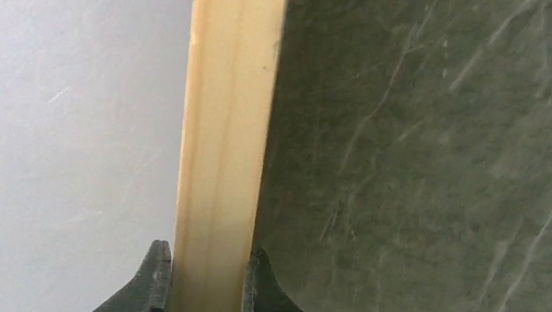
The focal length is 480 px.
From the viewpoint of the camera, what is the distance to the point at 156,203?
548mm

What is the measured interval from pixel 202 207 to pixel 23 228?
1.473 ft

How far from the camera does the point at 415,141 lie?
287 mm

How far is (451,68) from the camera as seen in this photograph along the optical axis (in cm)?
26.9

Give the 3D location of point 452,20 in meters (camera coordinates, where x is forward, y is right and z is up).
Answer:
(0.270, 0.094, 0.072)

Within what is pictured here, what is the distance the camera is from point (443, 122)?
0.271 metres

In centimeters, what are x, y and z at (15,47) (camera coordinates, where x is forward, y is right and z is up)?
(45.8, -25.9, 10.8)

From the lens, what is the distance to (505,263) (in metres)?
0.233

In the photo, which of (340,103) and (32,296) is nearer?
(340,103)

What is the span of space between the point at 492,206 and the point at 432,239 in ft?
0.134

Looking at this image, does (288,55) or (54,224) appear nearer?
(288,55)

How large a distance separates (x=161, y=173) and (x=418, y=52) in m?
0.345

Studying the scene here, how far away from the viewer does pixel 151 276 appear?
0.353ft

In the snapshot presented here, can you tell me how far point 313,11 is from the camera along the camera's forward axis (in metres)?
0.385

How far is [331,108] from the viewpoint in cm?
35.9

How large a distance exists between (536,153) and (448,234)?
0.204 feet

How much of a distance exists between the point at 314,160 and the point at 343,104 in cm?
5.1

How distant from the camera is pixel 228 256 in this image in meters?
0.121

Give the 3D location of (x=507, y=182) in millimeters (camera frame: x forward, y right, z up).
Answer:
(235, 109, -13)

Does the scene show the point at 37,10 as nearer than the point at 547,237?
No

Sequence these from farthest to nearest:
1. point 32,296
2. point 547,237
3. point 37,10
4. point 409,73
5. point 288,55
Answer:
point 32,296 → point 37,10 → point 288,55 → point 409,73 → point 547,237

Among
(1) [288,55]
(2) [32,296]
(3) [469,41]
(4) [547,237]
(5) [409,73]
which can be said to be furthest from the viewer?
(2) [32,296]

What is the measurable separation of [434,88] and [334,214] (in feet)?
0.379
